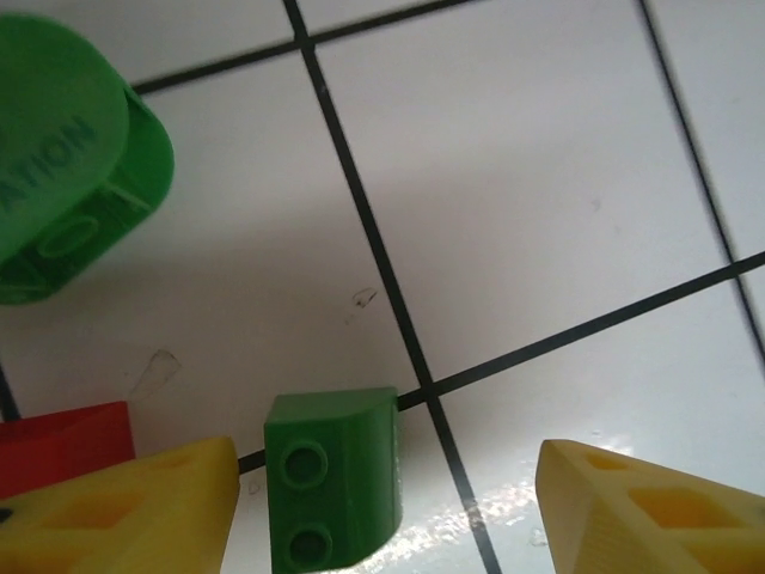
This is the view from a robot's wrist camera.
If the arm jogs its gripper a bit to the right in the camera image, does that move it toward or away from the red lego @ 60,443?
away from
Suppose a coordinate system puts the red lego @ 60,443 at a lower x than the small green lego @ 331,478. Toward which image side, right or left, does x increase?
right
